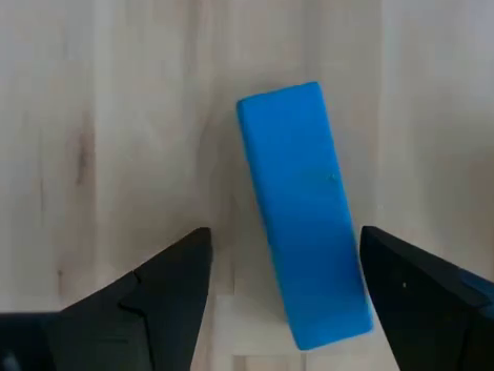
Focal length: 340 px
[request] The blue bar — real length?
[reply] About 3 inches, I think.
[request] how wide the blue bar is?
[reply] I'd estimate 1 inch.
